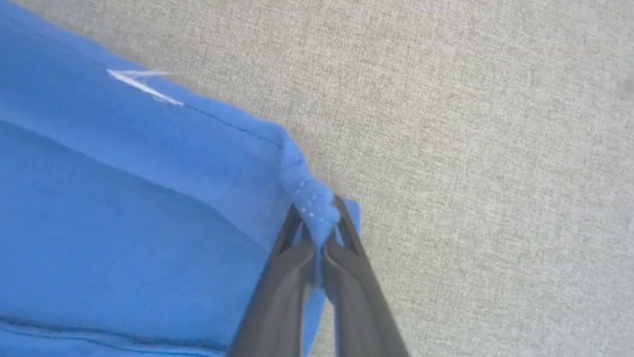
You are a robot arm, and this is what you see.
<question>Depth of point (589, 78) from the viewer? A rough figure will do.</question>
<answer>18 cm</answer>
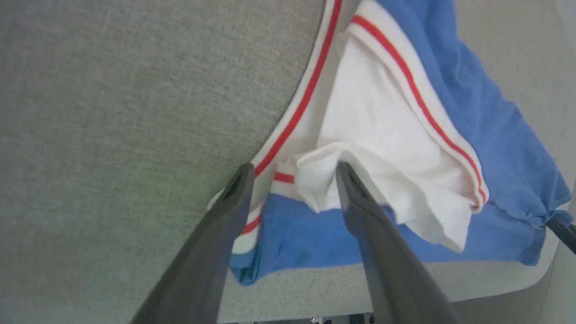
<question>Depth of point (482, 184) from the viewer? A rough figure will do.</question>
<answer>14 cm</answer>
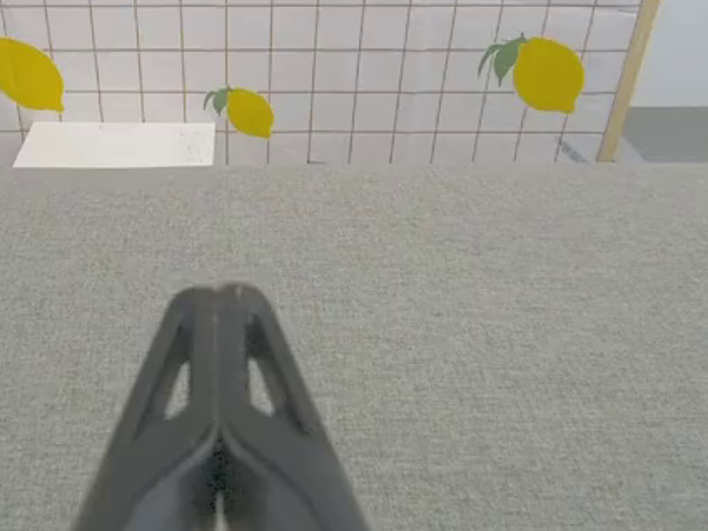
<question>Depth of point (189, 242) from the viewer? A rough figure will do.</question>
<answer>37 cm</answer>
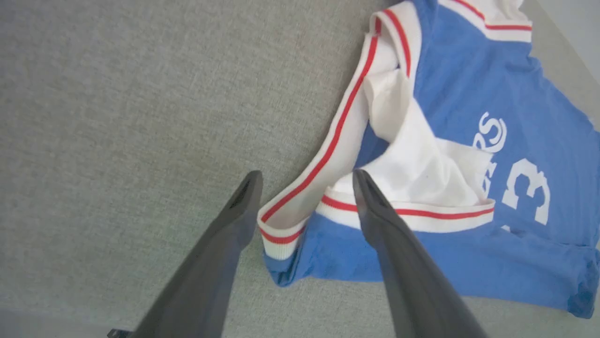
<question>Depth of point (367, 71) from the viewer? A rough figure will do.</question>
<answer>15 cm</answer>
